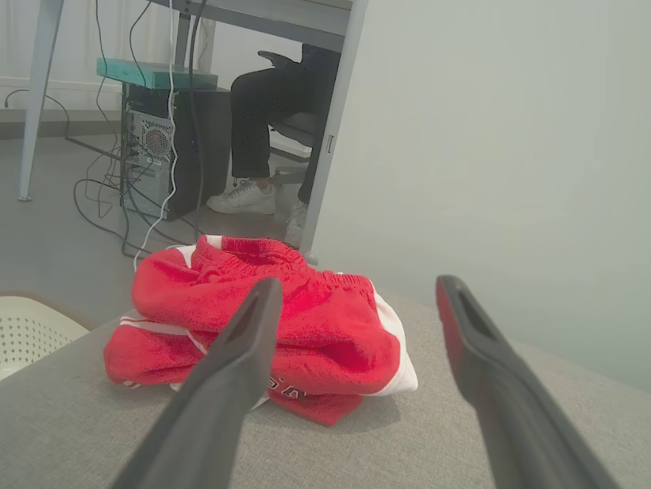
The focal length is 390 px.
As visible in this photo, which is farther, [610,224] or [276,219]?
[276,219]

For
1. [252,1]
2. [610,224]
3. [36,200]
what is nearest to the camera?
[610,224]

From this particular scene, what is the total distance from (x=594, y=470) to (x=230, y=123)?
165.2 centimetres

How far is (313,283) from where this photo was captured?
0.970ft

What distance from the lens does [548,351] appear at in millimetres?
699

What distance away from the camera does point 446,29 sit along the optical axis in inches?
25.19

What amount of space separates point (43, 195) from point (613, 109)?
169.1 cm

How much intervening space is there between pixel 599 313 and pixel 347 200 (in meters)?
0.513

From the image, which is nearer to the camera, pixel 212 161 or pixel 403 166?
pixel 403 166

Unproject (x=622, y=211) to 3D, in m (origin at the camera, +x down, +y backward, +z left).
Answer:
(-0.056, -0.595, -0.484)

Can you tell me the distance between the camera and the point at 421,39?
660 mm

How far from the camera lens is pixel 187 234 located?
4.629ft

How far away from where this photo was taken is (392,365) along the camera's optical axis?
26.0 centimetres

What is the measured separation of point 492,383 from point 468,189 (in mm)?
672

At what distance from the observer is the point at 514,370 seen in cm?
6.8

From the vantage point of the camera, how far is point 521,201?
0.656 metres

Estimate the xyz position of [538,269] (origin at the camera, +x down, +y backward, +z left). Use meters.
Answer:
(0.044, -0.671, -0.382)

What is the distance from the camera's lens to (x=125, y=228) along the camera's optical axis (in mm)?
1351

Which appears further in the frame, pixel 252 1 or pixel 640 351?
pixel 252 1

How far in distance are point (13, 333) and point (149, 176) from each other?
0.736 m

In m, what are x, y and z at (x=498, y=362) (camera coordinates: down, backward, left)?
(0.022, -0.070, -0.032)

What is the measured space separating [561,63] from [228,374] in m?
0.708

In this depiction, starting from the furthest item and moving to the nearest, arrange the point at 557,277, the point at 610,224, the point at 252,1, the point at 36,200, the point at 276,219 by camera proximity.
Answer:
the point at 276,219, the point at 36,200, the point at 252,1, the point at 557,277, the point at 610,224
